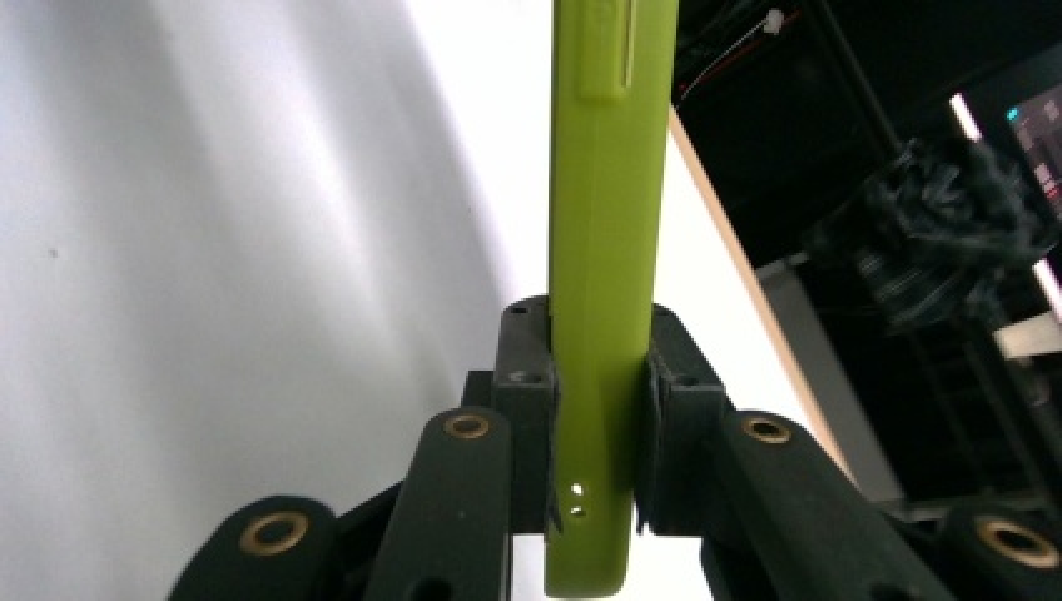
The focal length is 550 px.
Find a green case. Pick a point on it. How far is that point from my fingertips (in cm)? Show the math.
Where the fingertips would meet: pixel (574, 332), depth ≈ 11.2 cm
Green case: pixel (614, 33), depth ≈ 6.9 cm
Forward = object depth - fingertip depth = 6.9 - 11.2 = -4.3 cm
Right of the fingertips ≈ 0.2 cm
Down from the fingertips ≈ -4.0 cm
Straight-line distance = sqrt(forward^2 + right^2 + down^2) = sqrt((-4.3)^2 + 0.2^2 + (-4.0)^2) = 5.9 cm
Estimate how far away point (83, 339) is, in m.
0.11
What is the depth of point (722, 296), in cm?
36.3
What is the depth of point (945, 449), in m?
1.44
